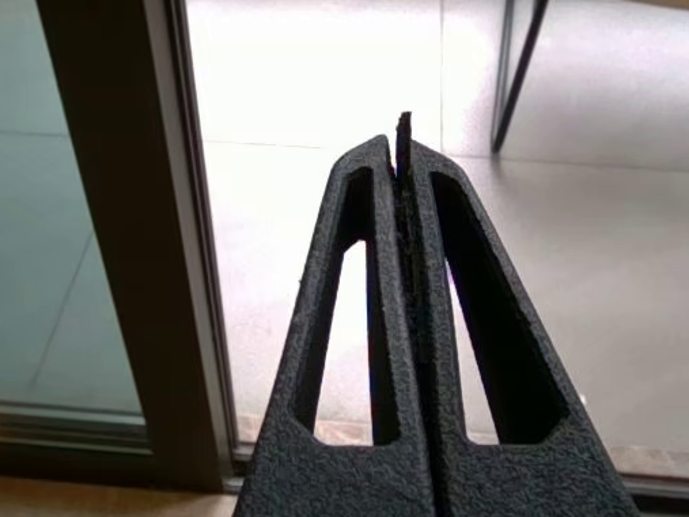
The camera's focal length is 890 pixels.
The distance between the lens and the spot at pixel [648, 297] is 148.1 cm.
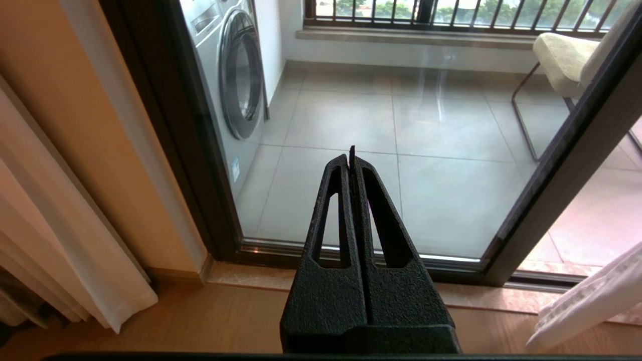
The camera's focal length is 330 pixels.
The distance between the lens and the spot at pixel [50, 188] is 70.6 cm.
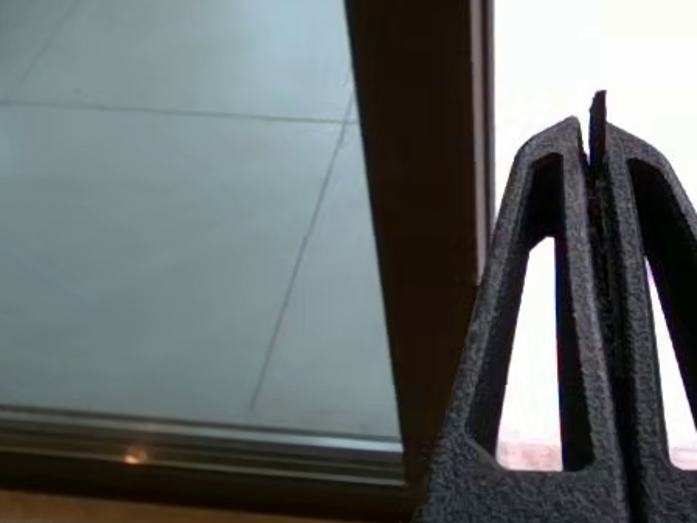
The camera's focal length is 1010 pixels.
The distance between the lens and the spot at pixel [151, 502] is 123.1 cm.
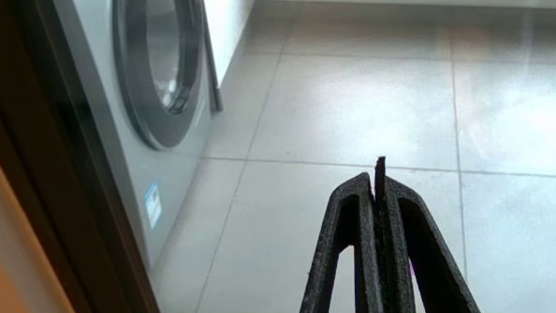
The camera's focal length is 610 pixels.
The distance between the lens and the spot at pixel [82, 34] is 81.2 cm.
